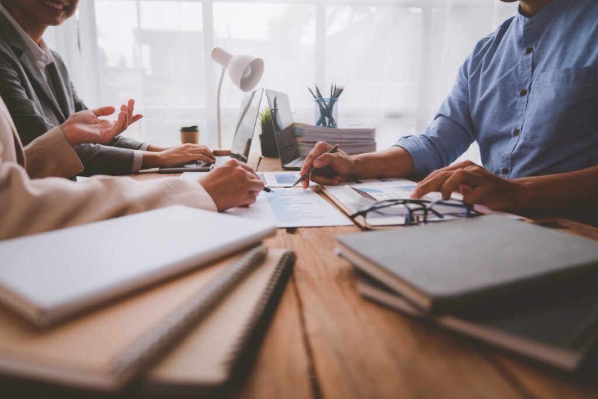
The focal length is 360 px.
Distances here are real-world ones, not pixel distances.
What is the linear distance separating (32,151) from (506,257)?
46.3 inches

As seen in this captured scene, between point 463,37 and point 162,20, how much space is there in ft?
7.36

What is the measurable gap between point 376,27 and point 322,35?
1.39 ft

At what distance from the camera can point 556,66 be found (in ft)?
3.65

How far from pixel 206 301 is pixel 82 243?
0.17 m

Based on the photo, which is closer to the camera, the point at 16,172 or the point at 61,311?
the point at 61,311

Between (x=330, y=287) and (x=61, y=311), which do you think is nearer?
(x=61, y=311)

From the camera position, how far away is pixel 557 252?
1.30 ft

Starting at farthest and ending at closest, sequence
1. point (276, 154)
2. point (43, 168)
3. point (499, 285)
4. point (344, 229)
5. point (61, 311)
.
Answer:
1. point (276, 154)
2. point (43, 168)
3. point (344, 229)
4. point (499, 285)
5. point (61, 311)

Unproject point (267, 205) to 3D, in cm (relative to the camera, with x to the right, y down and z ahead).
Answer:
(-7, 1, 82)

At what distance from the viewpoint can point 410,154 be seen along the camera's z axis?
1.22 metres

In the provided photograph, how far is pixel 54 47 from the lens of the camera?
2.46 m

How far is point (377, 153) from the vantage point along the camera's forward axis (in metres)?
1.20

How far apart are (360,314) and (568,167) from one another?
1.08 metres

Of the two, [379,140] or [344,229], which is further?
[379,140]

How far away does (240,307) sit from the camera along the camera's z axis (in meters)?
0.34

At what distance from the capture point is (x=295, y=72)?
2.72 metres

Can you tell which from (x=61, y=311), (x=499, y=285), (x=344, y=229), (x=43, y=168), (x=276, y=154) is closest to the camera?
(x=61, y=311)

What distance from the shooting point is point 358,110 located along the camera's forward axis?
288 cm

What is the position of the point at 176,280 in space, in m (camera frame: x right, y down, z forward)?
(-0.12, 0.08, 0.35)

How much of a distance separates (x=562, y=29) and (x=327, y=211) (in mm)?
999

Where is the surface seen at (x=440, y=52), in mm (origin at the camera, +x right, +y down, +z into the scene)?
(1100, -1143, 2832)

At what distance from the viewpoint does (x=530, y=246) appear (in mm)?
412
